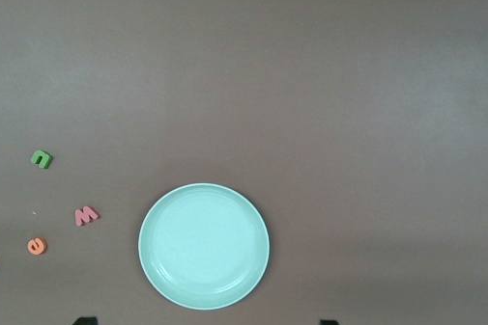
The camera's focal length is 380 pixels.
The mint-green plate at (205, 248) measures 7.8 inches across.
